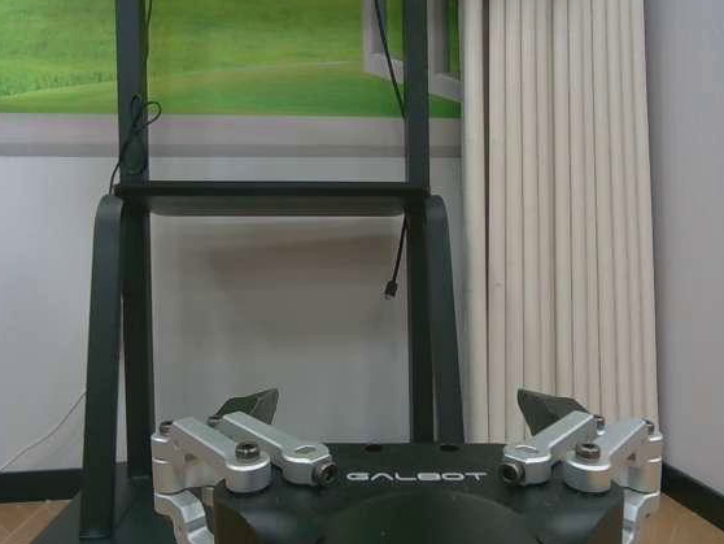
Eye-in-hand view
<question>Tell me how far it is between the surface at column 47, row 152 and the surface at column 523, row 252. Reply in plain English.</question>
<answer>Straight-line distance, the surface at column 47, row 152 to the surface at column 523, row 252: 95.6 cm.</answer>
<question>Please tell me the depth of the surface at column 248, row 329 as seen from the camera. Use a full sentence.</question>
<answer>The depth of the surface at column 248, row 329 is 106.0 cm.</answer>
<question>What's the z-distance of the surface at column 47, row 152 from the camera? Use a full sentence.</question>
<answer>The estimated depth of the surface at column 47, row 152 from the camera is 102.2 cm.</answer>
<question>Can you tell if the surface at column 352, row 266 is more than 44 cm away from the camera?</question>
<answer>yep</answer>
<question>In this picture, how far from the camera is the surface at column 518, row 120? Use a full sentence.</question>
<answer>The range from the camera to the surface at column 518, row 120 is 95.6 cm.</answer>
<question>Judging from the image, how far is the surface at column 518, row 120 from the surface at column 248, row 329? Use a full sentence.</question>
<answer>Going straight from the surface at column 518, row 120 to the surface at column 248, row 329 covers 67.7 cm.</answer>
<question>I want to know how far the surface at column 523, row 252 is from the camera. Use a full sentence.</question>
<answer>The surface at column 523, row 252 has a depth from the camera of 95.6 cm.</answer>
